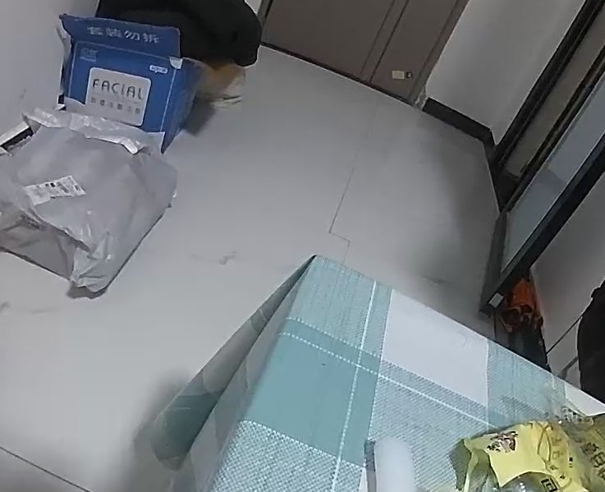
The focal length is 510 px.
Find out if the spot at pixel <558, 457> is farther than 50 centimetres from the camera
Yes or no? no
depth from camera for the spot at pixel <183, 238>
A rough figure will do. 99 centimetres
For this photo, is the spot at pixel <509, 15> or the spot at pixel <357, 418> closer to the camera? the spot at pixel <357, 418>
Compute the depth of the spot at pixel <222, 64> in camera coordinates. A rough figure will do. 118 centimetres
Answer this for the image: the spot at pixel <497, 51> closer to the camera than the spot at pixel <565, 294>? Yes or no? no
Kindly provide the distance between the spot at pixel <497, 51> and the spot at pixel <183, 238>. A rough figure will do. 185 centimetres
